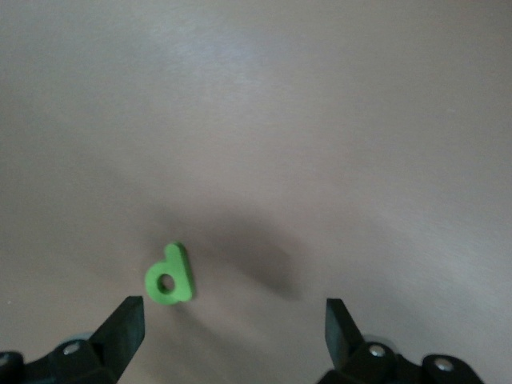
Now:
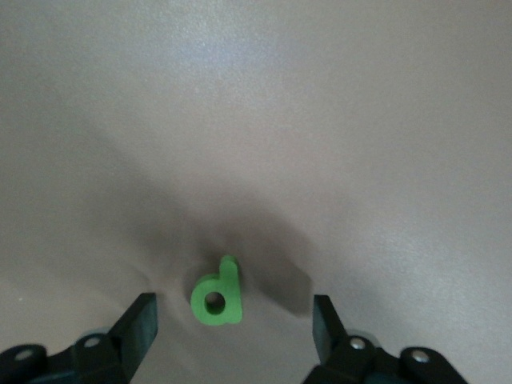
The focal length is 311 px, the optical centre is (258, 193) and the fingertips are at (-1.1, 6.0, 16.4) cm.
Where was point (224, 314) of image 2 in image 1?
[175, 293]
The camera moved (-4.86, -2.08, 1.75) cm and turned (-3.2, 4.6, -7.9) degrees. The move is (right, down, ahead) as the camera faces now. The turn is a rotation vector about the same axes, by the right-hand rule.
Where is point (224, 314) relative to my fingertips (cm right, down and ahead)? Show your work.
Same point in image 1: (175, 293)
Lens distortion: small
Without the rotation = (175, 293) rotated by (3.2, -4.6, 7.9) degrees = (137, 262)
Disparity in x = 137 - 224 = -87 px
Pixels from centre = 137 - 258 = -121 px
Depth = (focal length * move right - pixels from centre * move ahead) / disparity = (311 * (-4.86) - (-121) * 1.75) / (-87) = (-1511.46 - (-211.75)) / (-87) = -1299.71 / (-87) = 14.9 cm
Right of the camera = (x - centre x) * depth / focal length = (224 - 258) * 14.9 / 311 = -1.6 cm
Down from the camera = (y - centre y) * depth / focal length = (314 - 193) * 14.9 / 311 = 5.8 cm
Offset = (right, down, depth) - fingertips = (-1.6, 5.8, 14.9) - (-1.1, 6.0, 16.4) = (-0.5, -0.2, -1.5) cm
Between the fingers? yes
